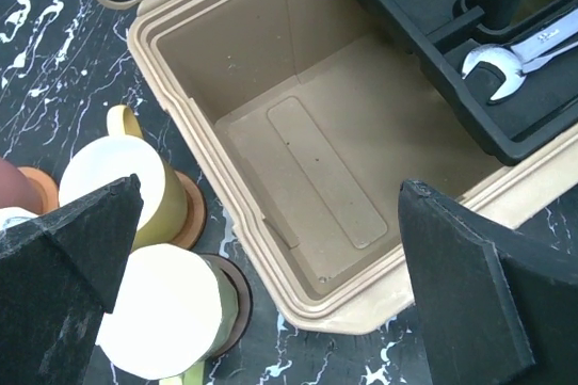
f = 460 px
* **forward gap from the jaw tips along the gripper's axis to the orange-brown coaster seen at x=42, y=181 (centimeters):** 18
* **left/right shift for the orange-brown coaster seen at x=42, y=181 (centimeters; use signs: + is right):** -23
